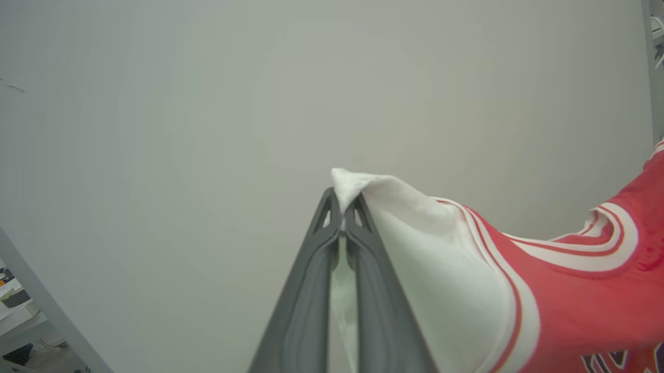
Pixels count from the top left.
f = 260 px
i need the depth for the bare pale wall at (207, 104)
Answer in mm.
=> 376 millimetres
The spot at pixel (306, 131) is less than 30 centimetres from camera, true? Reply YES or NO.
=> NO
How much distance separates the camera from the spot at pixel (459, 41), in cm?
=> 39.8 centimetres
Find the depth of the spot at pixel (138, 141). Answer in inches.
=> 14.7 inches
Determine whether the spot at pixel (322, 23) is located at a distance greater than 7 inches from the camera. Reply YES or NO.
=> YES
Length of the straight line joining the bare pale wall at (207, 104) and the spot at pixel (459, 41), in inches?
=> 16.0 inches
